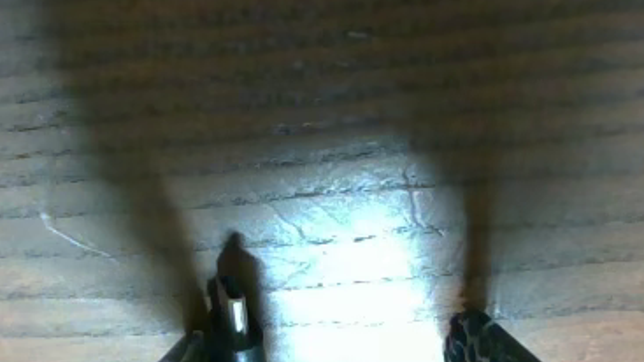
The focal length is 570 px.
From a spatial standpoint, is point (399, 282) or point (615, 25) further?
point (399, 282)

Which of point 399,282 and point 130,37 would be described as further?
point 399,282

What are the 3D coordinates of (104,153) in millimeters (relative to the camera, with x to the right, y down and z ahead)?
(-28, -3, 72)

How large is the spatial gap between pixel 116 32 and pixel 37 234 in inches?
1.33

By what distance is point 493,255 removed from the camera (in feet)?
0.275

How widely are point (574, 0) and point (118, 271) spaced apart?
7.0 cm

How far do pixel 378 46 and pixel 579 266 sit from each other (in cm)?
4.7

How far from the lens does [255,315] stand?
9.0 centimetres

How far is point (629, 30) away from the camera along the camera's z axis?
64 millimetres

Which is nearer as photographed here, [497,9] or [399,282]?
[497,9]

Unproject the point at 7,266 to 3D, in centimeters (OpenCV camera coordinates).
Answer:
(-4.6, 1.2, 8.3)

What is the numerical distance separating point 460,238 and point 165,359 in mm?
46

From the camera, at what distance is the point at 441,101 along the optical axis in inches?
2.68

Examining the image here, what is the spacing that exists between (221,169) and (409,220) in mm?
27

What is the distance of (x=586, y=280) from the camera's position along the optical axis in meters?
0.087

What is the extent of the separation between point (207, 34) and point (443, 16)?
0.086ft

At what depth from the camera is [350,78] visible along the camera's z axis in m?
0.067

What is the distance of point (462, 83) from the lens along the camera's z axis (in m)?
0.067

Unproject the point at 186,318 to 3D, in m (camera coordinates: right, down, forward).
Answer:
(-0.021, 0.022, 0.090)

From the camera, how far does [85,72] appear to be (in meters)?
0.066

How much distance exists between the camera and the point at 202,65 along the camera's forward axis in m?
0.066
